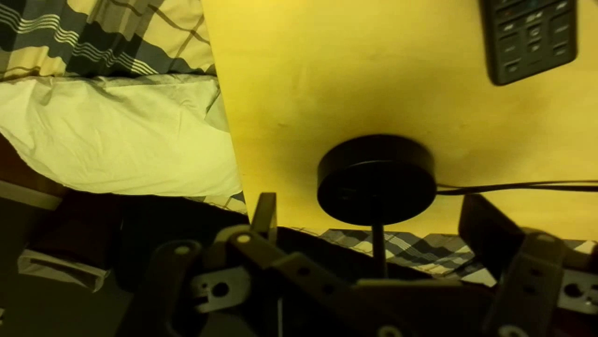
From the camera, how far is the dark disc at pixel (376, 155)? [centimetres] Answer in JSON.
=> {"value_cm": 30.8}
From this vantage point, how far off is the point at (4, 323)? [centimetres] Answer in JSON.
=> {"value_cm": 183.2}
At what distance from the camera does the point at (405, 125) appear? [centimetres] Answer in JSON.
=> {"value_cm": 30.7}
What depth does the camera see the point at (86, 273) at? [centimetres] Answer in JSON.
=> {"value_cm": 197.8}
